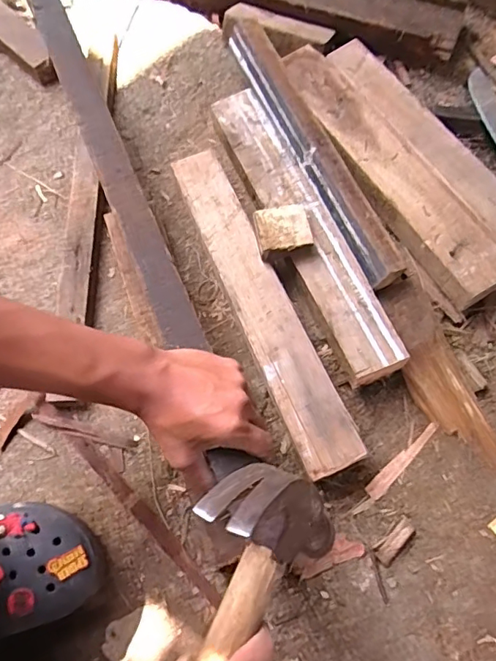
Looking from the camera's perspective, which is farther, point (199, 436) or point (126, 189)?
point (126, 189)

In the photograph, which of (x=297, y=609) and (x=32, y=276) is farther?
(x=32, y=276)

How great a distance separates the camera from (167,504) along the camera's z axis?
1.680 ft

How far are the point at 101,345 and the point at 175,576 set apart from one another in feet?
0.832

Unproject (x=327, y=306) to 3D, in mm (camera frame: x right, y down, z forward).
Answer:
(83, -26, 536)

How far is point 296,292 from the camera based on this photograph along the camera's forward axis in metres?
0.580

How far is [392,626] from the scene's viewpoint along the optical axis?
477 mm

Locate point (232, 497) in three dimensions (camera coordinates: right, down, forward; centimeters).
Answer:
(-0.9, 9.3, 28.5)

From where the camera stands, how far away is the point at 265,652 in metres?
0.288

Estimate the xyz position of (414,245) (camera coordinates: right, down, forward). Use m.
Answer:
(0.191, -0.098, 0.589)

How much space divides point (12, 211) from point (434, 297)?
1.701 ft

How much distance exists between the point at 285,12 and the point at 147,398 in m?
0.614

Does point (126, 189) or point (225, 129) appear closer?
point (126, 189)

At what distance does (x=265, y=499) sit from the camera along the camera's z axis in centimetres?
28.2

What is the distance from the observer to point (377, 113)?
2.079 ft

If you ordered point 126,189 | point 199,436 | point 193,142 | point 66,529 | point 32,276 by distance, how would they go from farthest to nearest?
point 193,142 > point 32,276 > point 126,189 > point 66,529 > point 199,436

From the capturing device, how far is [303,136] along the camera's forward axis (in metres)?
0.595

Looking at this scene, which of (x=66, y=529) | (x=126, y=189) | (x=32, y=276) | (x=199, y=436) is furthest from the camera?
(x=32, y=276)

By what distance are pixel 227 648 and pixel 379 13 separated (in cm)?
76.4

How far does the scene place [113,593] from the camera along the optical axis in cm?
48.1

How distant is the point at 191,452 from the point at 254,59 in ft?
1.662

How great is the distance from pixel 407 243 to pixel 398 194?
0.185 feet

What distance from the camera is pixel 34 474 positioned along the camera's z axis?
521 mm
